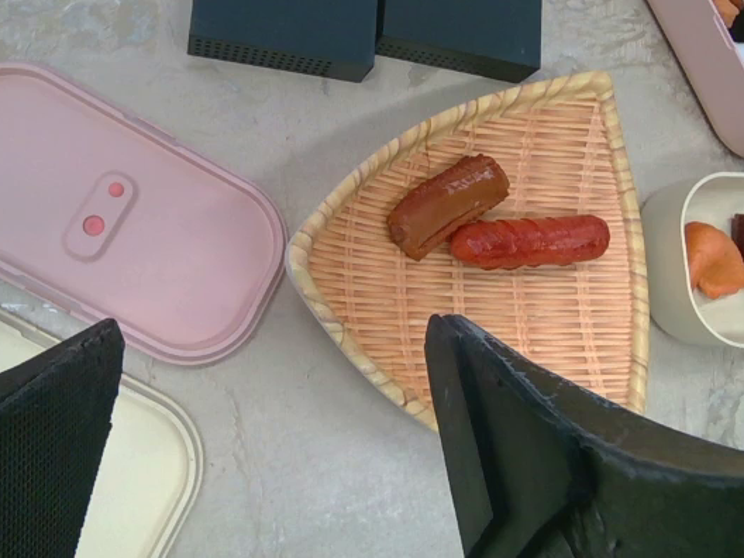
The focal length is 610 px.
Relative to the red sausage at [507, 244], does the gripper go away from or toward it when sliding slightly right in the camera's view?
toward
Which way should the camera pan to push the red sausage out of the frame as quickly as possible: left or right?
left
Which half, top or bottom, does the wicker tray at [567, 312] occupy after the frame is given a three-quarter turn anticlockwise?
bottom
